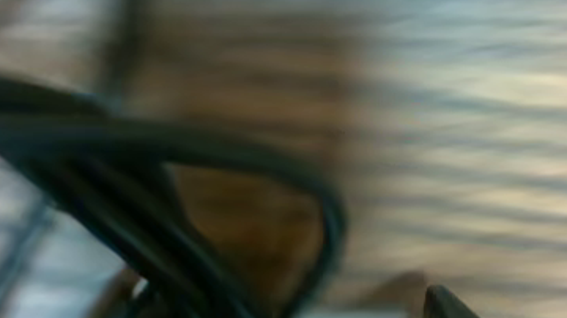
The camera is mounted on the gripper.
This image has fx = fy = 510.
Prompt: Depth reading at the spot at x=363, y=303?
Response: 10.3 centimetres

Prompt: Give me the direct distance from the spot at x=449, y=169 to the spot at x=73, y=241.
Response: 7.2 centimetres

Prompt: How much is the distance from the spot at x=49, y=238 to the spot at x=38, y=203?
Response: 0.7 centimetres

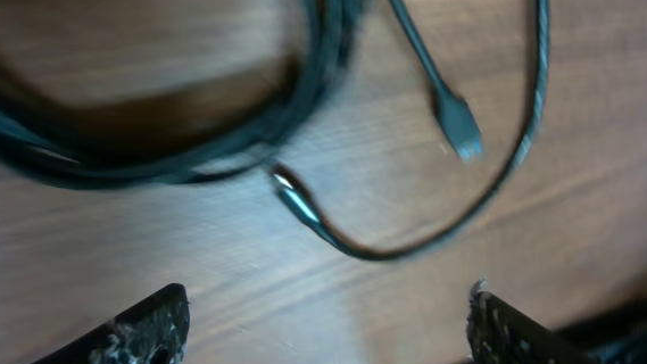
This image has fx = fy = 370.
Prompt: Depth reading at the spot at x=365, y=344?
Response: 27.2 centimetres

Prompt: Give me the direct distance from the spot at x=365, y=344 to the spot at x=455, y=337.
Response: 8.7 centimetres

Prompt: How much is the distance from the spot at x=392, y=89 to the spot at x=179, y=96?
Response: 8.3 centimetres

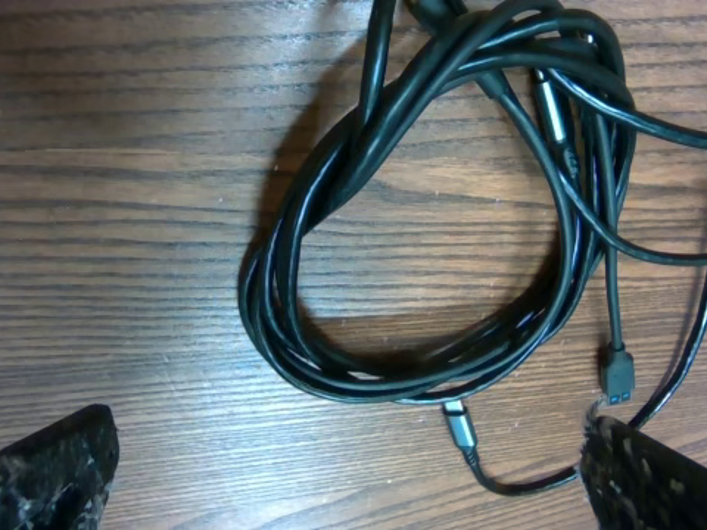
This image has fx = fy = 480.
Prompt: Depth reading at the spot at x=177, y=490?
Response: 20.4 centimetres

Prompt: Give me the direct distance from the spot at x=613, y=314 to the spot at x=52, y=327.
Response: 21.5 centimetres

Prompt: How much is the distance from the spot at x=18, y=426 to the spot at x=217, y=142?
Response: 12.6 centimetres

